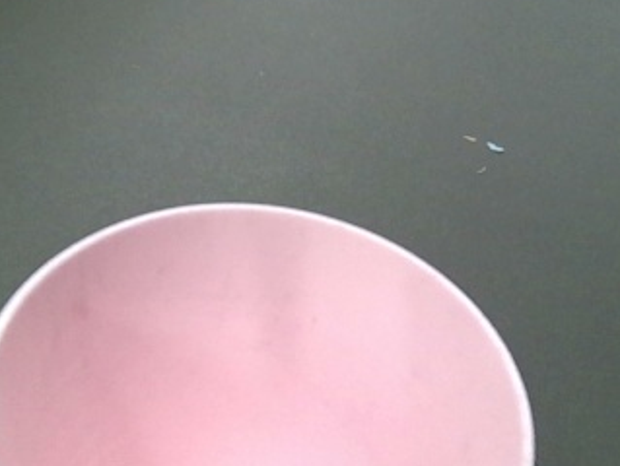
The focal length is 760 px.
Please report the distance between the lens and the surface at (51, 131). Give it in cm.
26.4 cm
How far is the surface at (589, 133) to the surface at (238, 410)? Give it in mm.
233 mm
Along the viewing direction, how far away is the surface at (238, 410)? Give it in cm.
15.2 cm
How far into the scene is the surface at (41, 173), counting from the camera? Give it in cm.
24.7 cm
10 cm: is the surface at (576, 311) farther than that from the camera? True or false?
True
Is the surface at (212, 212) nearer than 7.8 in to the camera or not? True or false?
True
